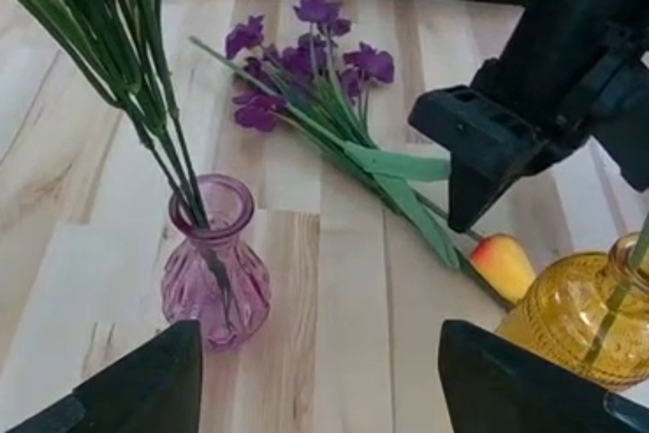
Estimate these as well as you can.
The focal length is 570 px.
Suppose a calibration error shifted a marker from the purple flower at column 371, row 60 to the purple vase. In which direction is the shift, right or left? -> left
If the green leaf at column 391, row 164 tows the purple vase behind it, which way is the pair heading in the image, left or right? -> right
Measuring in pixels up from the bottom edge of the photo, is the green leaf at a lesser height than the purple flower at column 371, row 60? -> yes
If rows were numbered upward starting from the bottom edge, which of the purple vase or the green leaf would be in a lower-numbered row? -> the purple vase
